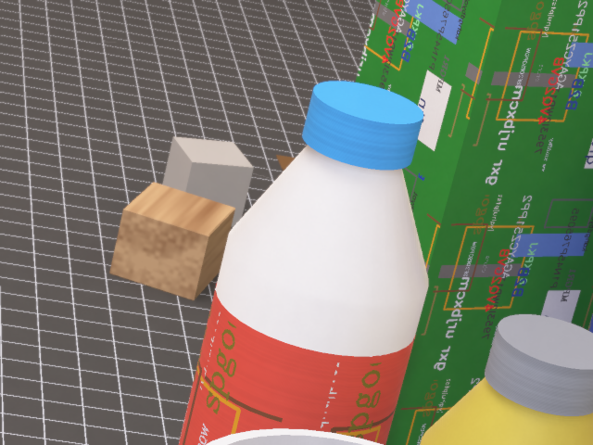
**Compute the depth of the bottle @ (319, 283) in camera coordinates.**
Somewhere near 0.605 m.

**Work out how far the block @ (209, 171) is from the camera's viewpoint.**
The block @ (209, 171) sits about 0.913 m away.

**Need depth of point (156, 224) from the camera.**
0.844 m.

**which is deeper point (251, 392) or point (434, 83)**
Point (434, 83) is farther.

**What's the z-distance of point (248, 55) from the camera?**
1.142 m, roughly.

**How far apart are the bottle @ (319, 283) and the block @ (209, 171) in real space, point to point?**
Somewhere around 0.312 m.

